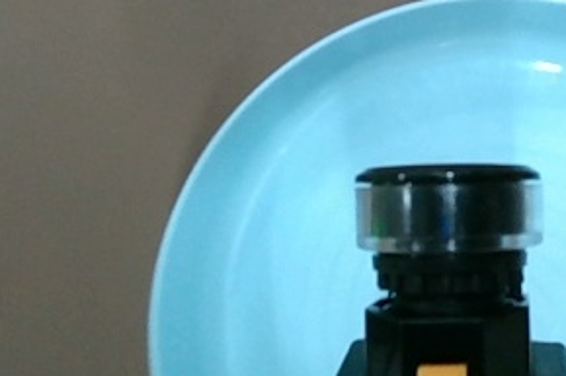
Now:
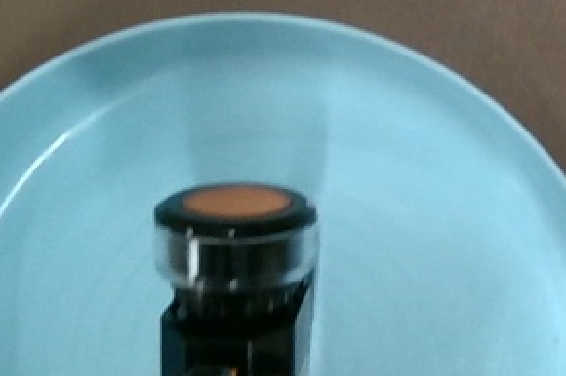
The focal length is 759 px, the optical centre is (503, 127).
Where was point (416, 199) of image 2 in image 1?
out of view
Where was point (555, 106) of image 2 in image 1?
out of view
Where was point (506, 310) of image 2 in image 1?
out of view
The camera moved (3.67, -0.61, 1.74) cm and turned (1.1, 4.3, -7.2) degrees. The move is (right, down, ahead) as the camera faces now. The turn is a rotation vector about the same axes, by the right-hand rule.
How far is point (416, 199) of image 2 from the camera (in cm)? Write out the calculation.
In image 1: out of view, so can't triangulate
Depth by eye ≈ 19.6 cm
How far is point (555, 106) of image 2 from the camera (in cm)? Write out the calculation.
In image 1: out of view, so can't triangulate
Depth by eye ≈ 20.0 cm
